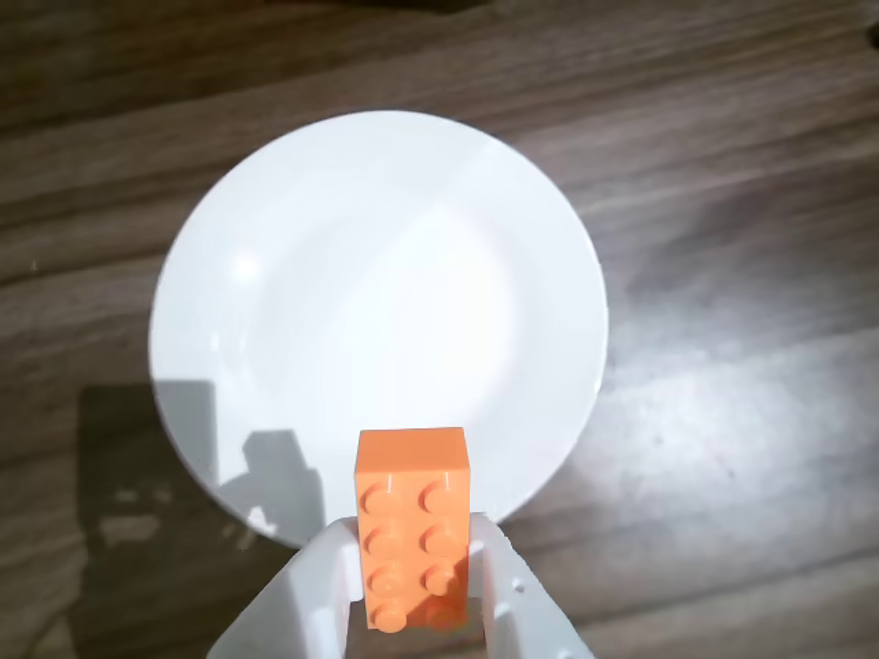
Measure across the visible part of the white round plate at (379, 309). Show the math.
Actual size ≈ 17.7 cm
Edges: (149, 352), (604, 294)
Size in pixels = √((604 - 149)² + (352 - 294)²) = 459 px
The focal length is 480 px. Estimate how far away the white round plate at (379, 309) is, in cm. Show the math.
Distance = focal length · actual size / size in pixels = 480 · 17.7 / 459 = 18.5 cm
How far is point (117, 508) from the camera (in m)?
0.190
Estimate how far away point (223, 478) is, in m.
0.176
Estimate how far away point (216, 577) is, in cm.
18.2
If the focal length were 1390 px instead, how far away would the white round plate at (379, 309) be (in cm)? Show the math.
Distance = focal length · actual size / size in pixels = 1390 · 17.7 / 459 = 53.6 cm
